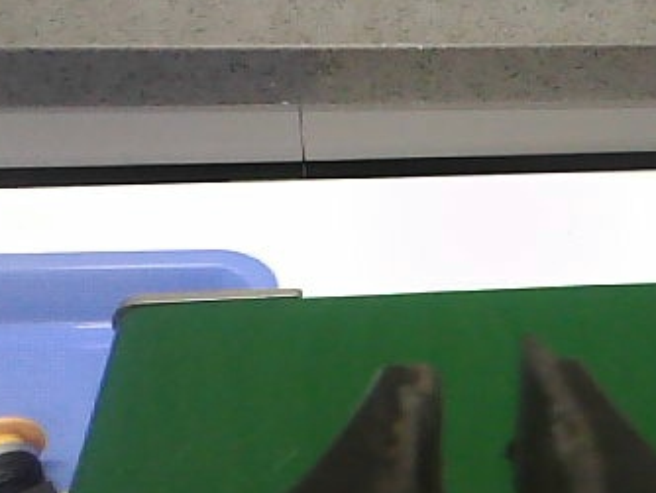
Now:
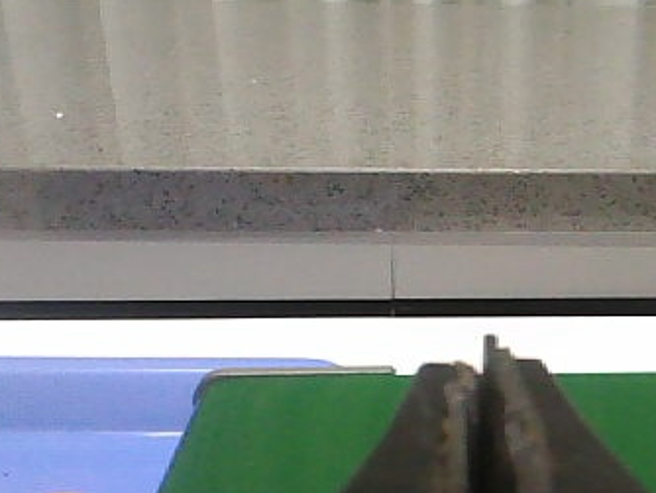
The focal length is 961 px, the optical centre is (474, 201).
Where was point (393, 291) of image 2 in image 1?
[304, 153]
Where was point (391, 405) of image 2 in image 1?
[297, 335]
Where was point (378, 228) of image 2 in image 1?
[284, 101]
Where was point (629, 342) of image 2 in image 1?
[527, 205]
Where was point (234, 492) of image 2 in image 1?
[157, 437]
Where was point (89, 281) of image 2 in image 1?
out of view
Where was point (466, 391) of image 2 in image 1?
on the gripper
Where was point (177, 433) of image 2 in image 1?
[102, 322]
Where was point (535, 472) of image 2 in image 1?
on the gripper
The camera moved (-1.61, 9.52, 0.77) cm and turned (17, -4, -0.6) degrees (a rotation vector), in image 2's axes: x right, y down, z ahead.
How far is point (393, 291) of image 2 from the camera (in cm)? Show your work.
In image 1: (304, 153)
Lens distortion: small
Without the rotation = (304, 153) rotated by (-17, 4, 0.6) degrees = (368, 441)
Disparity in y = 441 - 291 = 150 px
Pixels from centre = 441 - 201 = 240 px
Depth = (focal length * move down - pixels from centre * move ahead) / disparity = (961 * 9.52 - 240 * 0.77) / 150 = (9148.72 - 184.8) / 150 = 8963.92 / 150 = 59.8 cm
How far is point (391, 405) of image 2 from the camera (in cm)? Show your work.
In image 1: (297, 335)
Lens distortion: small
Without the rotation = (297, 335) rotated by (-17, 4, 0.6) degrees = (350, 643)
Disparity in y = 643 - 405 = 238 px
Pixels from centre = 643 - 201 = 442 px
Depth = (focal length * move down - pixels from centre * move ahead) / disparity = (961 * 9.52 - 442 * 0.77) / 238 = (9148.72 - 340.34) / 238 = 8808.38 / 238 = 37.0 cm
